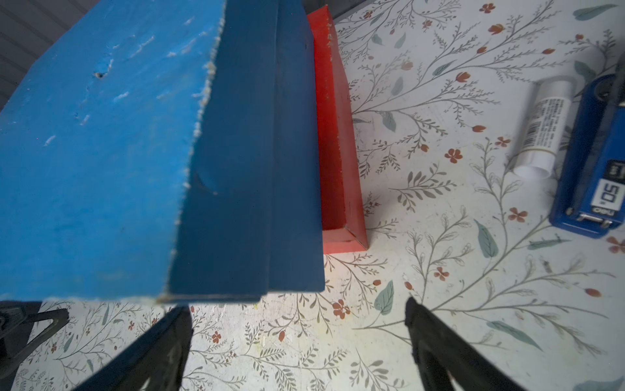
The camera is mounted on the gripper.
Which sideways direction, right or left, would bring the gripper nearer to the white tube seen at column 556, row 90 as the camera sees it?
right

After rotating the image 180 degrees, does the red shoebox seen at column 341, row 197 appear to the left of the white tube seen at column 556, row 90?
no

